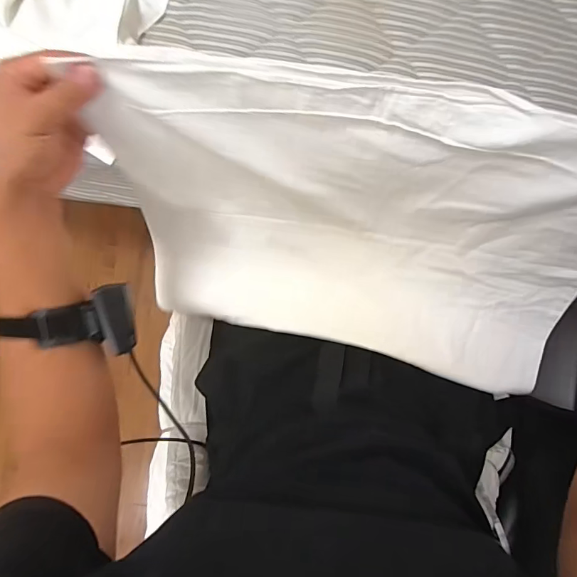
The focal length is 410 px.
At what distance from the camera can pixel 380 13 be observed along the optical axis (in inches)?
21.22

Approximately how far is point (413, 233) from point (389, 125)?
5.84 inches

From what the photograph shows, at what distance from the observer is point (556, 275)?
0.459m

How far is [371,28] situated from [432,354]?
1.352ft

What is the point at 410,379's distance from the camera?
49.2 centimetres

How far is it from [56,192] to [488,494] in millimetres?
661

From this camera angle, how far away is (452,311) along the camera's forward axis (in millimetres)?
518

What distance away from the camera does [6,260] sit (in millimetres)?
394

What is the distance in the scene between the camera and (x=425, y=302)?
20.32 inches

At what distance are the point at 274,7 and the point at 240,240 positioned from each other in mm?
291

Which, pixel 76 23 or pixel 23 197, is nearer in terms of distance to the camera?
pixel 23 197

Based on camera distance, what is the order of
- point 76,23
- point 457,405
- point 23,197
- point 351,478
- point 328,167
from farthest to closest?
point 76,23
point 457,405
point 328,167
point 23,197
point 351,478

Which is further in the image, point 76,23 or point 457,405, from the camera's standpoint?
point 76,23

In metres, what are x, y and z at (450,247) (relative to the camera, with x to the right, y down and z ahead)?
(0.200, -0.046, 0.494)

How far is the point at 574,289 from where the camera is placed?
1.517 feet

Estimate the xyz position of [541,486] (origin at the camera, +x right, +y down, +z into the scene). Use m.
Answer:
(0.417, 0.327, 0.613)

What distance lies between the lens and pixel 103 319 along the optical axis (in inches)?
16.85

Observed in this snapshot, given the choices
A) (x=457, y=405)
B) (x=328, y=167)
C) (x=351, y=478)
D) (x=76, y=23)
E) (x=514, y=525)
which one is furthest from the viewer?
(x=514, y=525)

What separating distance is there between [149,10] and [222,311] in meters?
0.374

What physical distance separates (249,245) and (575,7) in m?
0.500

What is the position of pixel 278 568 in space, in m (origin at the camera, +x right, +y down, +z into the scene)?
(-0.005, 0.175, 0.242)

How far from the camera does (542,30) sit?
52.6 cm

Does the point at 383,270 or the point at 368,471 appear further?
the point at 383,270
